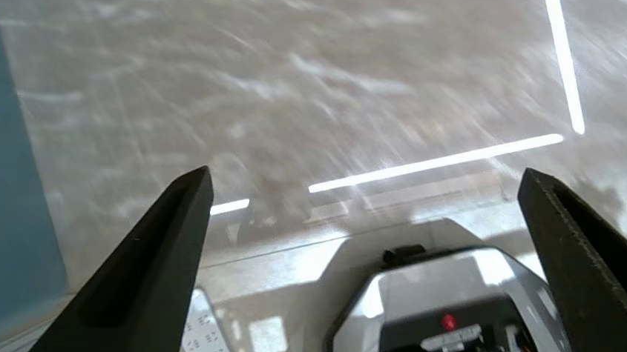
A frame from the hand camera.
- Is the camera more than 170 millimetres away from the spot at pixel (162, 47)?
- Yes.
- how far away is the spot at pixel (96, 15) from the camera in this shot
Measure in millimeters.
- 243 millimetres.
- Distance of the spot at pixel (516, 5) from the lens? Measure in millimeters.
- 266 millimetres.
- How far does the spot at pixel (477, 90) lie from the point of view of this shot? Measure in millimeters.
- 259 millimetres.
